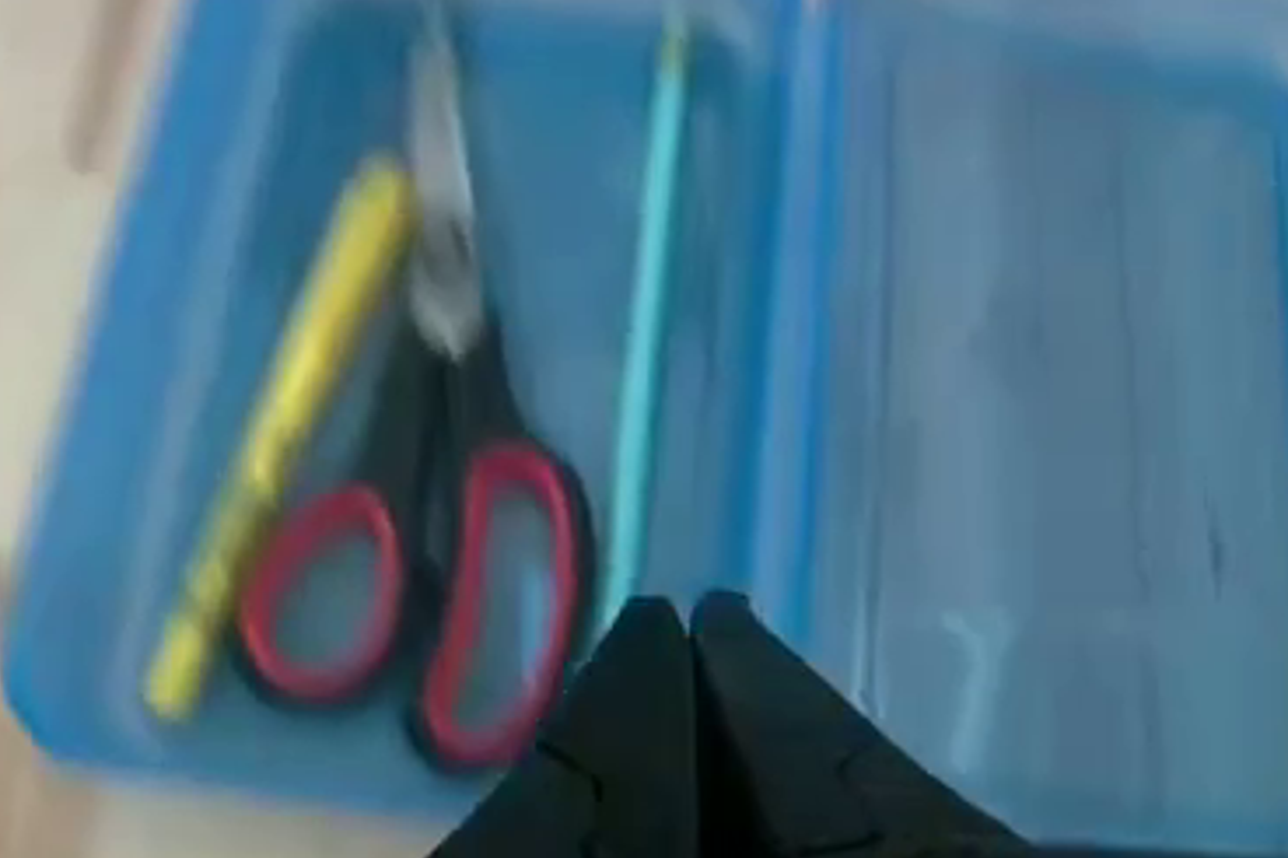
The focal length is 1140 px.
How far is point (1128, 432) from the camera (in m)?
0.254
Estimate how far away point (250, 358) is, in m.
0.262
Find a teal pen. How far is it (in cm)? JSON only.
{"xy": [663, 148], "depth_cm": 27.5}
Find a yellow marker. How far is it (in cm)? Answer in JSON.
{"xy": [369, 236], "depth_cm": 26.3}
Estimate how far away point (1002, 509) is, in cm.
24.9
